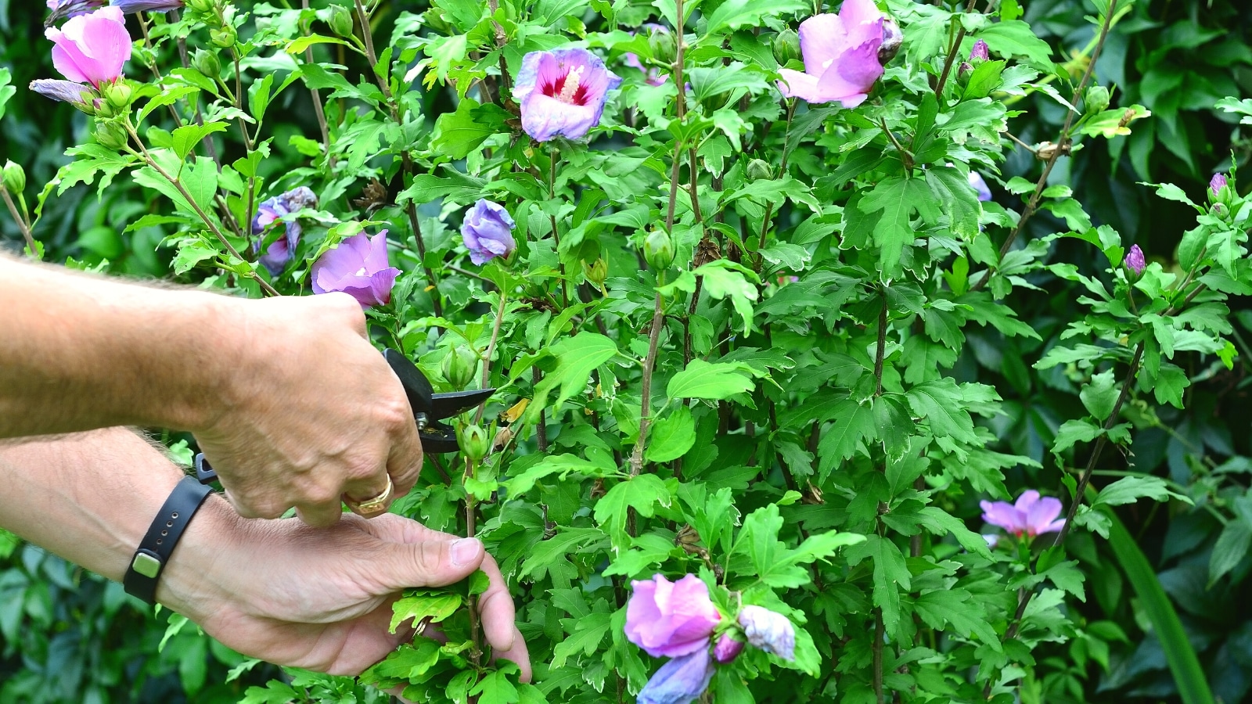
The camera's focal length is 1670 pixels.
camera to the green leaf at (1136, 491) distance pls
A: 39.6 cm
B: 24.1 cm
C: 106.8 cm
D: 65.0 cm
Answer: C: 106.8 cm
Estimate how far from the lens the black fitness tracker band is.
A: 212.1 cm
B: 97.3 cm
C: 44.6 cm
Answer: B: 97.3 cm
I'd like to know which is nearer the camera: point (150, 357) or point (11, 496).
A: point (11, 496)
B: point (150, 357)
Answer: B: point (150, 357)
Between the black fitness tracker band at (163, 539) and the pruning shears at (421, 410), how far is it?
A: 45.2 cm
B: 20.7 cm
Answer: B: 20.7 cm
